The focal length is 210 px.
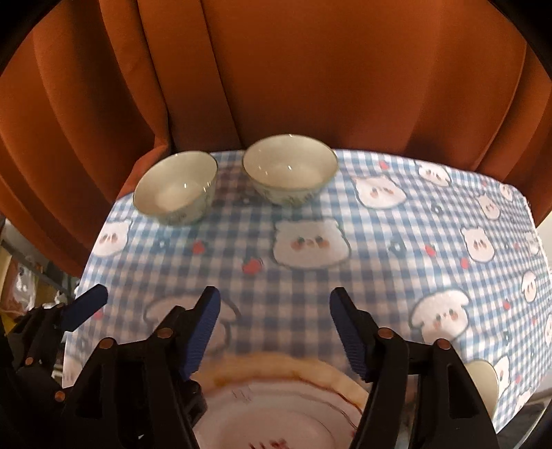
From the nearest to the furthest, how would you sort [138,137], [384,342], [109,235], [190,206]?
[384,342] < [190,206] < [109,235] < [138,137]

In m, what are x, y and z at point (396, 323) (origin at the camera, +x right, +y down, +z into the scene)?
(0.144, 0.102, 0.207)

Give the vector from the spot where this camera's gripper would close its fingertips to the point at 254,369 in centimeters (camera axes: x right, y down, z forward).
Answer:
(-1.8, 7.5, 2.6)

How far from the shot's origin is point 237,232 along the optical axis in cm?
28.5

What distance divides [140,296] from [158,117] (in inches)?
11.02

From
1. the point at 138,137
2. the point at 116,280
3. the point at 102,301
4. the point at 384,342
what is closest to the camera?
the point at 384,342

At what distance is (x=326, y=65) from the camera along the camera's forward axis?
0.238 metres

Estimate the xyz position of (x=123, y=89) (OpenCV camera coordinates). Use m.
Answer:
(-0.300, -0.293, 0.263)

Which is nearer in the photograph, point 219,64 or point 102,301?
point 102,301

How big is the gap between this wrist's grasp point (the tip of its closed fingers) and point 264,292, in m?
0.113

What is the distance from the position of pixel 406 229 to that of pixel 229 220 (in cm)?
26.6

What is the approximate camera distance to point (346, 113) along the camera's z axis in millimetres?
314

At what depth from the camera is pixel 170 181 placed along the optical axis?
290 mm

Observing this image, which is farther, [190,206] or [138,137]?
[138,137]

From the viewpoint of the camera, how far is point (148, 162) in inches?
12.83

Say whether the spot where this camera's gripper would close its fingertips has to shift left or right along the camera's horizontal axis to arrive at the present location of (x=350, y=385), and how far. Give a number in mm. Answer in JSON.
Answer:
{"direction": "right", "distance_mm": 64}

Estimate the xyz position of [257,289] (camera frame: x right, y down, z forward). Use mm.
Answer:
(-19, 61, 240)

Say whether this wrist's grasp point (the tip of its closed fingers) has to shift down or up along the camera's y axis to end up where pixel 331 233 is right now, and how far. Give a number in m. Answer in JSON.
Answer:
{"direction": "up", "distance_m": 0.041}

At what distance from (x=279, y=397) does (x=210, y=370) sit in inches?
2.57

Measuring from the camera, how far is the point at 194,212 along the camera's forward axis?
0.243m

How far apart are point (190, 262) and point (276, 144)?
208 mm

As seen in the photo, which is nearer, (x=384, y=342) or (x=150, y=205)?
(x=384, y=342)

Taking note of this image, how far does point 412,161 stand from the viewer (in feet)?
1.178

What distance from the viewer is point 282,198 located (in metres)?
0.248

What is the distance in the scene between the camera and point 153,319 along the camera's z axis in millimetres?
218

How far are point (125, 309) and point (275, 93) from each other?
393 millimetres

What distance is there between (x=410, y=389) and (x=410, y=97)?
0.440 meters
